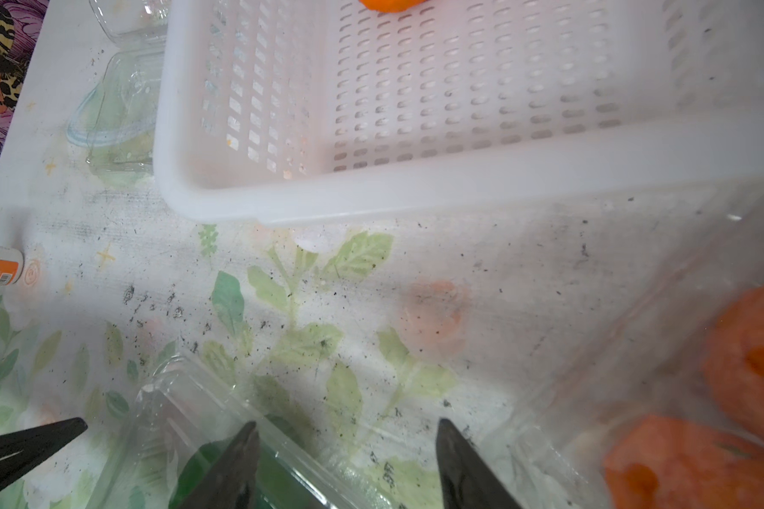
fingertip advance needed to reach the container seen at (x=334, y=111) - 18.7cm
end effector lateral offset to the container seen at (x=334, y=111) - left: 1.1cm
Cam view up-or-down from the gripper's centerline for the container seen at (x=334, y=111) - up
